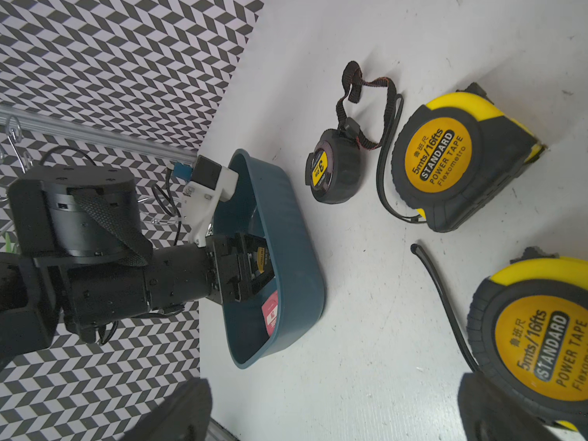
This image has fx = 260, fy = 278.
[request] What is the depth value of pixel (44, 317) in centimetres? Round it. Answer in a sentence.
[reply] It's 21 centimetres away.
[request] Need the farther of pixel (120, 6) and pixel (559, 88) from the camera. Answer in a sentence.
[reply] The farther one is pixel (120, 6).
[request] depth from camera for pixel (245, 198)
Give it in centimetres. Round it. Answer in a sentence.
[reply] I'd say 42 centimetres.
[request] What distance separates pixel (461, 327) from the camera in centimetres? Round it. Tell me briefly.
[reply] 16 centimetres.
